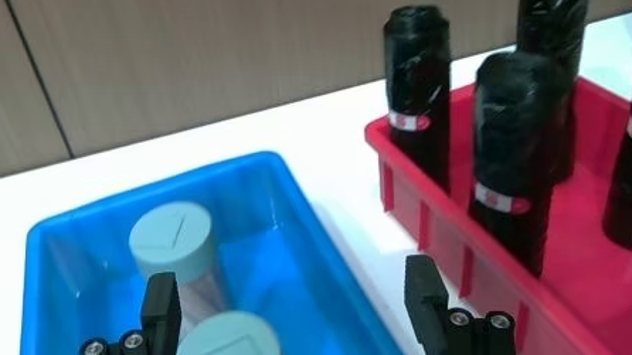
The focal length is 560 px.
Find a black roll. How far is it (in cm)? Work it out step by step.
Location: (415, 30)
Endpoints: (387, 98), (448, 98)
Size in pixels = 448 - 387 = 61 px
Real size ≈ 3.9 cm
Depth = focal length * real size / size in pixels = 560 * 3.9 / 61 = 35.8 cm
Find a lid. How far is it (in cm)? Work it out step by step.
Location: (170, 241)
Endpoints: (129, 242), (214, 242)
Size in pixels = 214 - 129 = 85 px
Real size ≈ 4.9 cm
Depth = focal length * real size / size in pixels = 560 * 4.9 / 85 = 32.3 cm
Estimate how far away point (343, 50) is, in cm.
58.8
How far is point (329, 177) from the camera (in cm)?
48.9
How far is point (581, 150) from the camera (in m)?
0.44
